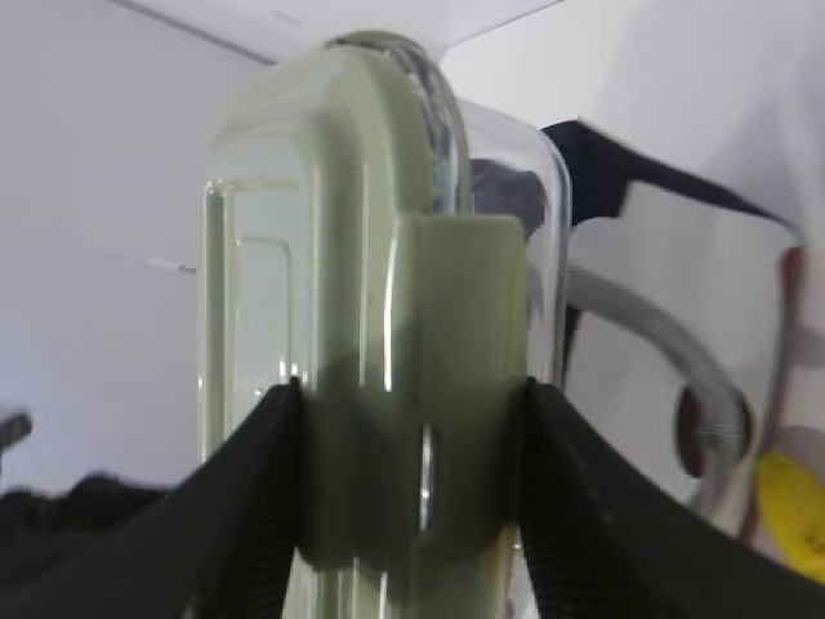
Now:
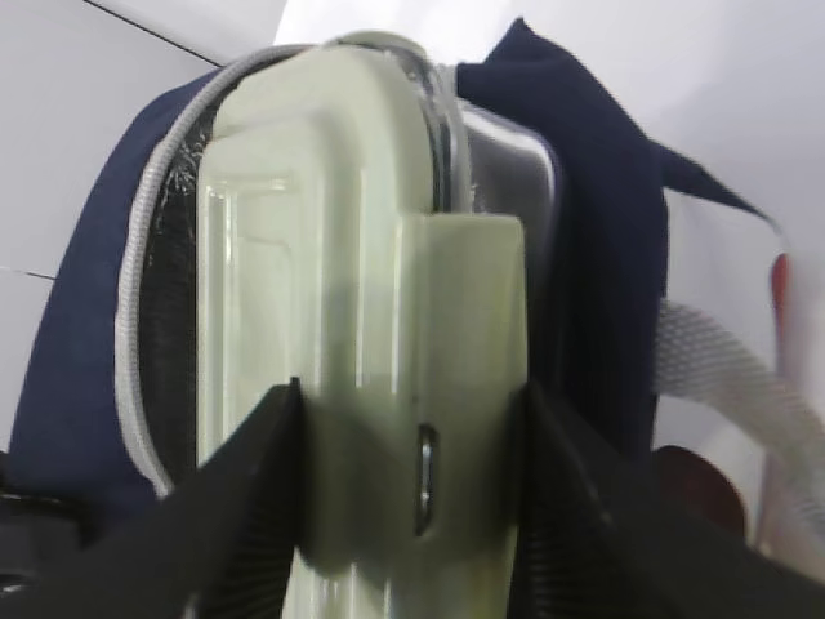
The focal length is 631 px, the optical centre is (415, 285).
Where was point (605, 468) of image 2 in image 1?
on the gripper
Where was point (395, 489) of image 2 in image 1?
moved
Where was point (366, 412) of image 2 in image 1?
moved
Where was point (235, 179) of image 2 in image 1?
moved
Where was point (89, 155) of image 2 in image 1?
hidden
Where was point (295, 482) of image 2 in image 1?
on the gripper
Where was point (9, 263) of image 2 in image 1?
hidden
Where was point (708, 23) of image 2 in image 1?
[751, 82]
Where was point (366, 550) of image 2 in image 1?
moved
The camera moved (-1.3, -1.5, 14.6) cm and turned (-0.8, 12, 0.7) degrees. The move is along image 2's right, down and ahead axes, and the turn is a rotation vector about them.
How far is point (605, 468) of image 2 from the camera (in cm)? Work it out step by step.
Same point in image 1: it moves with the camera, so can't triangulate
Depth ≈ 8.5 cm
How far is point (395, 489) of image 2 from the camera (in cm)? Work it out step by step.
Same point in image 1: it moved, so can't triangulate
Depth ≈ 9.4 cm
